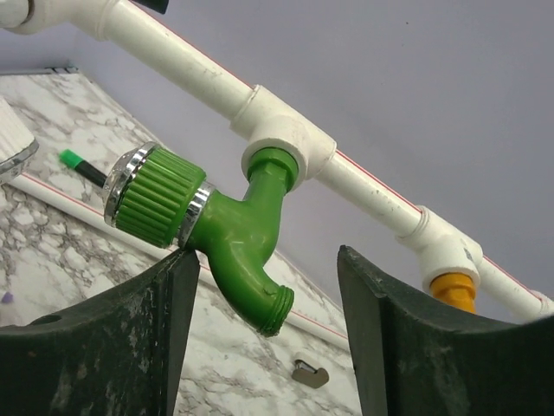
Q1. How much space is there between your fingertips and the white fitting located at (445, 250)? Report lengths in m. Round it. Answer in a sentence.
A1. The white fitting located at (445, 250) is located 0.15 m from the end effector's fingertips.

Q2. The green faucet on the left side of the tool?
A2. yes

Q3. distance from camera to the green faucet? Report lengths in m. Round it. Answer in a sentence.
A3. The green faucet is at a depth of 0.12 m.

